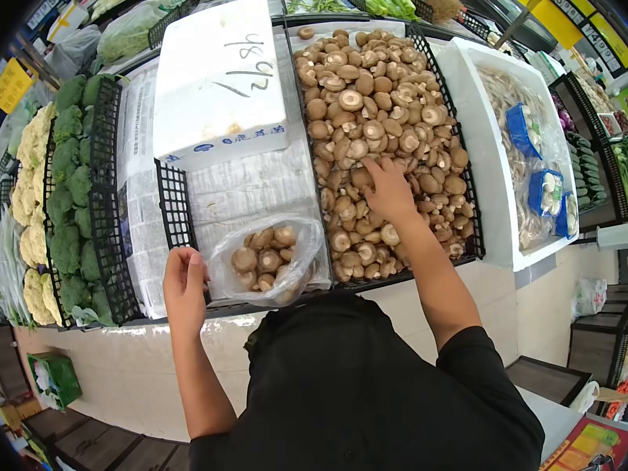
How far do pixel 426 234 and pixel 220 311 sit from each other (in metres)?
0.457

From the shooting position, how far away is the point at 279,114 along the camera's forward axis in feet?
1.267

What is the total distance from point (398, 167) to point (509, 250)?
323 mm

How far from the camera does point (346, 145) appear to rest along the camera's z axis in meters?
0.461

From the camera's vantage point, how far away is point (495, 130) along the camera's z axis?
15.34 inches

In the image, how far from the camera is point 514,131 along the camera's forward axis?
1.275 feet

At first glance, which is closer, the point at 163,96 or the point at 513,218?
the point at 163,96

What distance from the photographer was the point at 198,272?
0.285 metres

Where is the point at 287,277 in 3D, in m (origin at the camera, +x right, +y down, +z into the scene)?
(-0.043, 0.068, 0.382)

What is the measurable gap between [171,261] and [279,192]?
0.329 meters

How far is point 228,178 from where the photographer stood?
0.550 m

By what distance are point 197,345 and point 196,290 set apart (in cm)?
8.5

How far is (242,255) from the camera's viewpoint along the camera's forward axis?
16.87 inches

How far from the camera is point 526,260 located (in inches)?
16.29

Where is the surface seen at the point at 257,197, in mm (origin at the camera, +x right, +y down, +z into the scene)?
(-133, -89, 556)

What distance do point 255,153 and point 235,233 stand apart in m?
0.272

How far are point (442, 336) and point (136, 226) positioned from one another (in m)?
0.687

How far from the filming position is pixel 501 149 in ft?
1.283

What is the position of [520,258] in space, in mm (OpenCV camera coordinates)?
(477, 50, 407)
